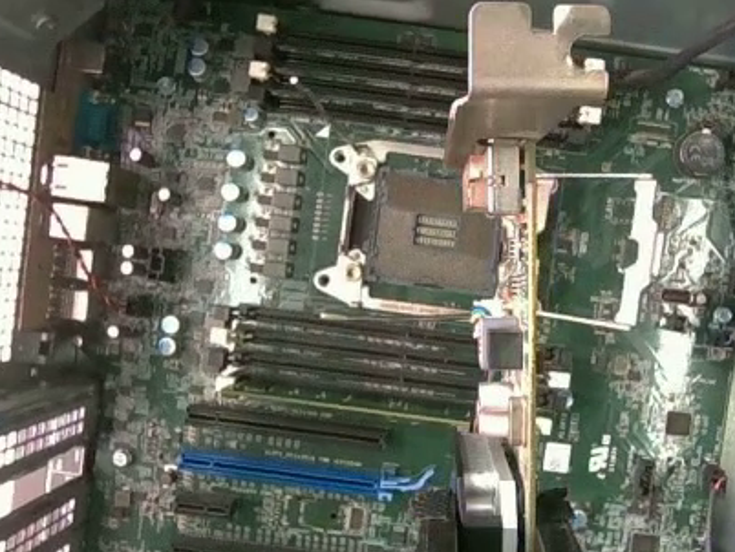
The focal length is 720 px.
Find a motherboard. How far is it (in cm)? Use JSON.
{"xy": [306, 329], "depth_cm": 32.5}
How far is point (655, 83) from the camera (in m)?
0.320
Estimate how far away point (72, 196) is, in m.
0.296
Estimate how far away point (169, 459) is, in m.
0.329
